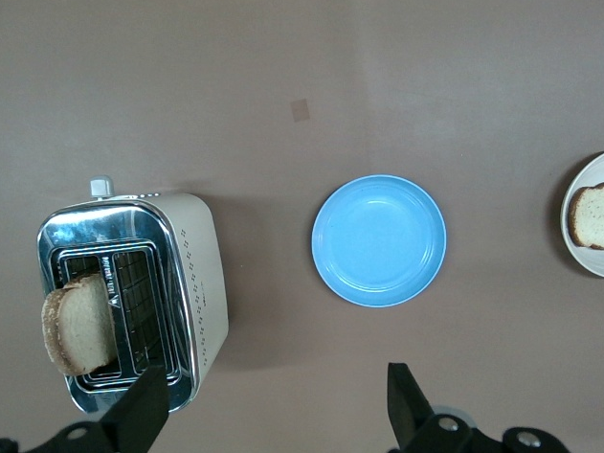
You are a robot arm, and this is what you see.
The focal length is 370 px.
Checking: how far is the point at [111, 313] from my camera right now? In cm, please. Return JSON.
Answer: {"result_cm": 40.1}
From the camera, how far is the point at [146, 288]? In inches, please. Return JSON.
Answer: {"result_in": 16.5}
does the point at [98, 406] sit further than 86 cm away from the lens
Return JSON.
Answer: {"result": false}
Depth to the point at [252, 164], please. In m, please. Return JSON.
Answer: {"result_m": 0.557}
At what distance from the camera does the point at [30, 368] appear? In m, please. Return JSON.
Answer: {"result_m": 0.604}
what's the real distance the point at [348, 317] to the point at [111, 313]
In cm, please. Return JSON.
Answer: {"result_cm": 34.1}
